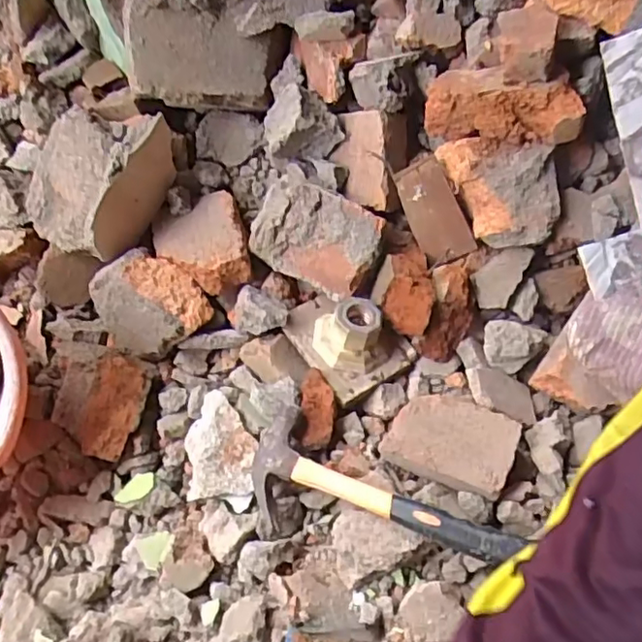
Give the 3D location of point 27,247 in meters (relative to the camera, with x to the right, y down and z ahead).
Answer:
(-0.359, -0.090, 0.742)

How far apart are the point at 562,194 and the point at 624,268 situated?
108 millimetres

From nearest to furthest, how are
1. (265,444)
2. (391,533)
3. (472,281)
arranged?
(391,533)
(265,444)
(472,281)

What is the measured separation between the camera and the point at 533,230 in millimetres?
660

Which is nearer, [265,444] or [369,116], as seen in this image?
[265,444]

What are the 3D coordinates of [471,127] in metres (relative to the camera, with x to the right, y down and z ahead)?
(0.168, -0.215, 0.658)

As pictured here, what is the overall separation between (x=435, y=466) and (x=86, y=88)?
62.9 cm

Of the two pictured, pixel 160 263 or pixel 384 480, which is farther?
pixel 160 263

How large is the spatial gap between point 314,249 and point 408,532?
31.9 centimetres

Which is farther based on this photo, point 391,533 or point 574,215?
point 574,215

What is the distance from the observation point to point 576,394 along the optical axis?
0.630 meters

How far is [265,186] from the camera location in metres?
0.758

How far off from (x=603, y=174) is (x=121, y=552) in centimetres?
68.9

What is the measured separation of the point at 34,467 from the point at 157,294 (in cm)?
23.6

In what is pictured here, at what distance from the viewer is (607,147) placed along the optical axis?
716mm

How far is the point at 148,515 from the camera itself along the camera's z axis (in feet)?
2.137

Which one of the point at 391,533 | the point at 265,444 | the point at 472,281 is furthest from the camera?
the point at 472,281

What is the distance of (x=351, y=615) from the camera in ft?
1.831

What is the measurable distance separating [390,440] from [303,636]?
19.4 centimetres

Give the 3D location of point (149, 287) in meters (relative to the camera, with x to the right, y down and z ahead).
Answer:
(-0.194, -0.038, 0.686)

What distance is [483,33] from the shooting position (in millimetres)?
677

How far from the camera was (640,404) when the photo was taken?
307mm

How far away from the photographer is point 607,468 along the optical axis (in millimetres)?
311
